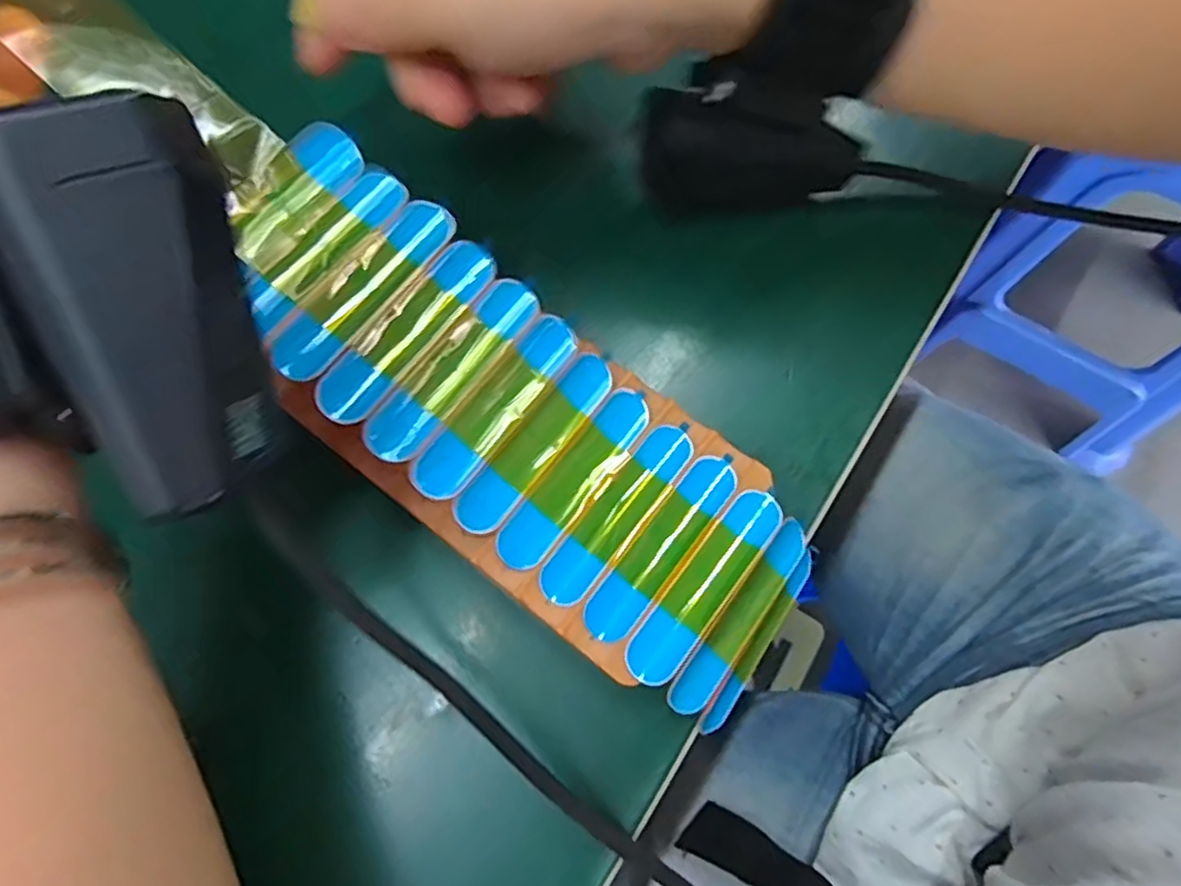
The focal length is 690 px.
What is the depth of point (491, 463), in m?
0.181
